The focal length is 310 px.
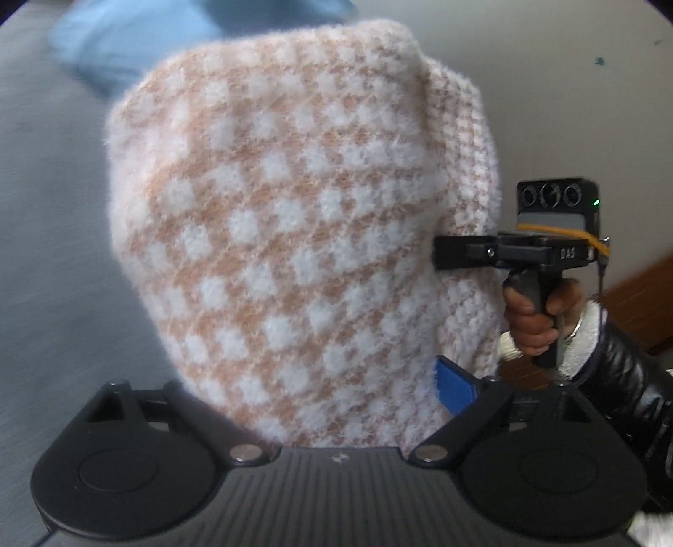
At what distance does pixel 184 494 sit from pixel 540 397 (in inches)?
3.83

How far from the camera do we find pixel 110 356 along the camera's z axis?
164 mm

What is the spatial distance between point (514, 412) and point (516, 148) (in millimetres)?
1648

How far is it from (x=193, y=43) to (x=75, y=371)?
0.309m

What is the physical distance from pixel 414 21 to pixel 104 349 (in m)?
1.568

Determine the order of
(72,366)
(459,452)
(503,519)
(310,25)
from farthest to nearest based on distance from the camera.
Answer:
1. (310,25)
2. (72,366)
3. (459,452)
4. (503,519)

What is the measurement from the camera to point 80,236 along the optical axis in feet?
0.565

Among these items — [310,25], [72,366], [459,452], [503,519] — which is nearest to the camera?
[503,519]

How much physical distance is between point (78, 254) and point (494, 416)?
9.95 inches

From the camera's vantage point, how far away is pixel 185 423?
0.235ft

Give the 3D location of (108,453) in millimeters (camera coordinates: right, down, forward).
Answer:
(-52, 37, 49)

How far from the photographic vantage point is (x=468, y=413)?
0.076m

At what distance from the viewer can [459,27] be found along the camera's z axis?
96.0 cm

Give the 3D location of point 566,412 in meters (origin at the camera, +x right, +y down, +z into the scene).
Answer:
(0.070, 0.039, 0.076)

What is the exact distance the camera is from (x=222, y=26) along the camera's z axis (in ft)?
0.701

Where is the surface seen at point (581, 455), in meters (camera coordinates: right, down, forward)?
(0.054, 0.038, 0.049)

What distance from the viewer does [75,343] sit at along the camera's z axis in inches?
5.76

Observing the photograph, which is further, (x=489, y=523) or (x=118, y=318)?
(x=118, y=318)

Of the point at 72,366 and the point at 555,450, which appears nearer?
the point at 555,450

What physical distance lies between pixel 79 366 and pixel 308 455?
0.577ft

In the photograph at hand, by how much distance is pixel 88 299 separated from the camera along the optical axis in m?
0.164

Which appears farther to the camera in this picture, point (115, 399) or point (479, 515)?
point (115, 399)

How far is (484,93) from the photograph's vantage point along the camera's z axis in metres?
1.168
